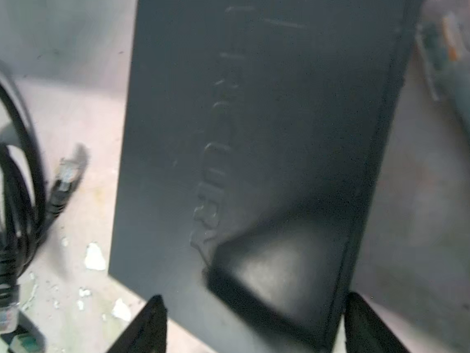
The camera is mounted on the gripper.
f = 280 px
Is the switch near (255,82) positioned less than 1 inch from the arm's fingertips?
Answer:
No
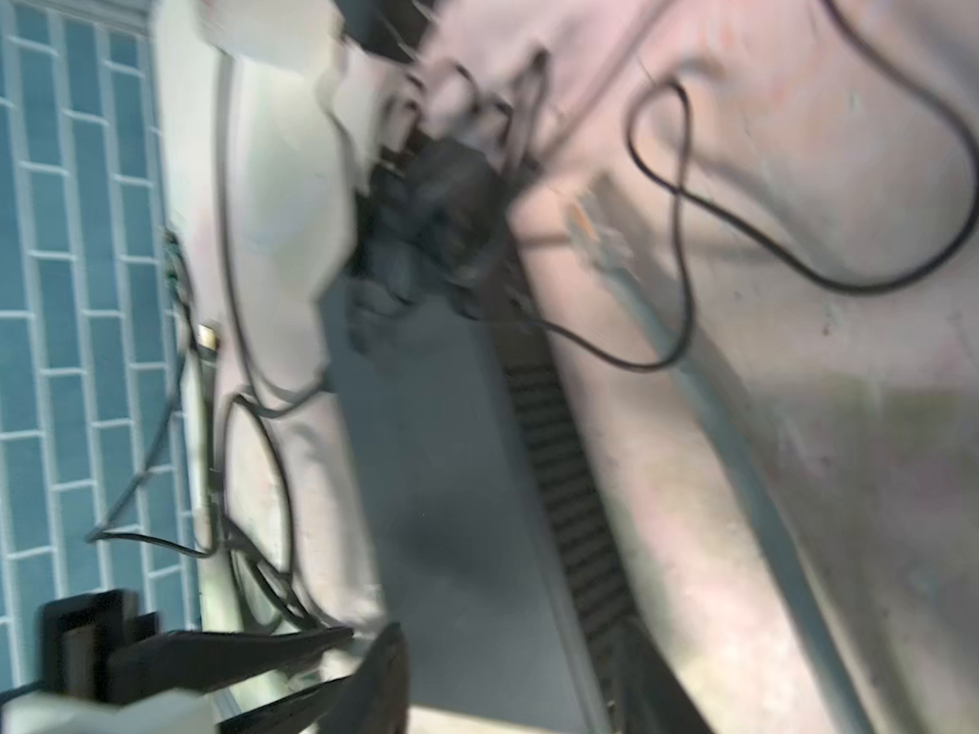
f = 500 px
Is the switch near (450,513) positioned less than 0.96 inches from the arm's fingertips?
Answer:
No
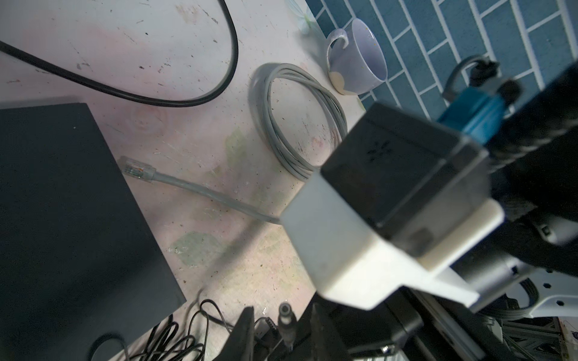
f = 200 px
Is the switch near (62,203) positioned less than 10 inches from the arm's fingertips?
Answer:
Yes
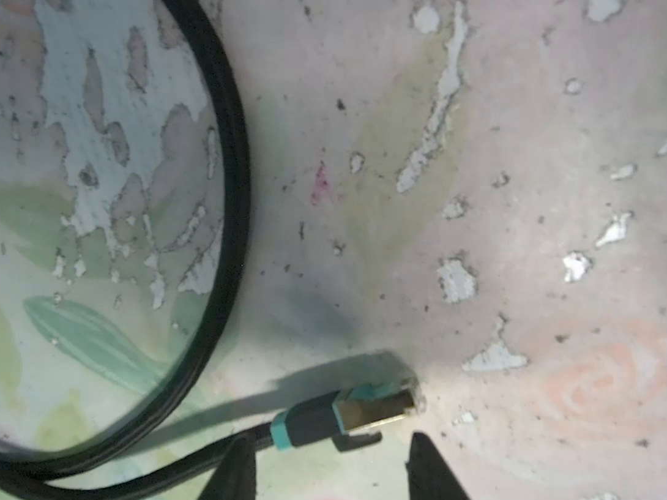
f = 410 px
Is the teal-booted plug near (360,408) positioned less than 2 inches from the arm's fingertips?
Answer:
Yes
